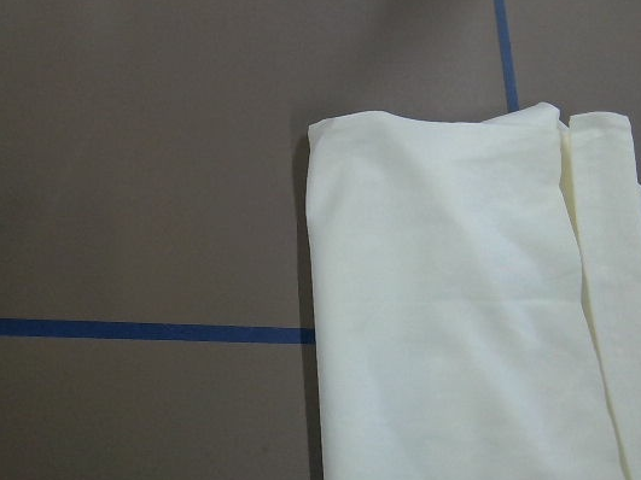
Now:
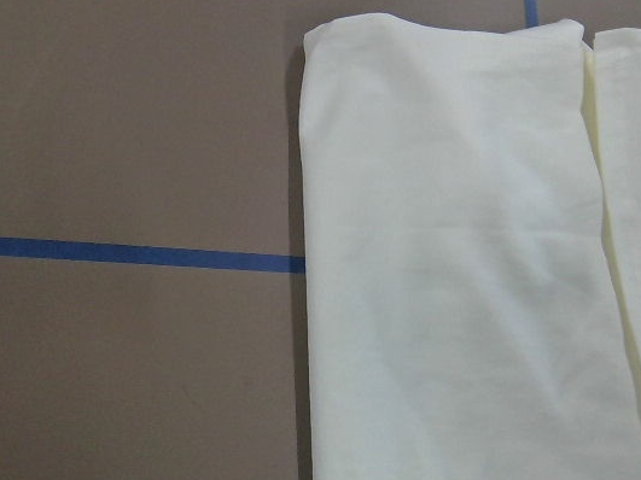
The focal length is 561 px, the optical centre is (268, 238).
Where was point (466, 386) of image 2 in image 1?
[465, 447]
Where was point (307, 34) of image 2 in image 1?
[311, 126]
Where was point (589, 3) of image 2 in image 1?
[563, 86]
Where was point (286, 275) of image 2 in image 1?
[298, 346]
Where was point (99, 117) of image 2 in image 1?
[127, 207]
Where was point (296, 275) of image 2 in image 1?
[306, 346]
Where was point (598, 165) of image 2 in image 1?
[577, 236]
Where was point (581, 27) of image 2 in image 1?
[557, 110]
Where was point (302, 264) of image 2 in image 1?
[312, 336]
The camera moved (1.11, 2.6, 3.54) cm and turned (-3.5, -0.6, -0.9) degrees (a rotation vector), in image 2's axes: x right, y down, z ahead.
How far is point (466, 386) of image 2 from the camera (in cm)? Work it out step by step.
Match in image 1: (465, 447)
Lens distortion: small
Corrected for the turn = (465, 447) rotated by (3.5, 0.6, 0.9) degrees = (464, 413)
Shift in y = 413 - 386 = 27 px
Pixels from centre = 413 - 238 = 175 px
Depth = (focal length * move down - pixels from centre * move ahead) / shift = (561 * 2.6 - 175 * 3.54) / 27 = (1458.6 - 619.5) / 27 = 839.1 / 27 = 31.1 cm
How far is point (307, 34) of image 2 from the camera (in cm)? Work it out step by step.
Match in image 1: (311, 126)
Lens distortion: small
Corrected for the turn = (311, 126) rotated by (3.5, 0.6, 0.9) degrees = (320, 91)
Shift in y = 91 - 34 = 57 px
Pixels from centre = 91 - 238 = -147 px
Depth = (focal length * move down - pixels from centre * move ahead) / shift = (561 * 2.6 - (-147) * 3.54) / 57 = (1458.6 - (-520.38)) / 57 = 1978.98 / 57 = 34.7 cm
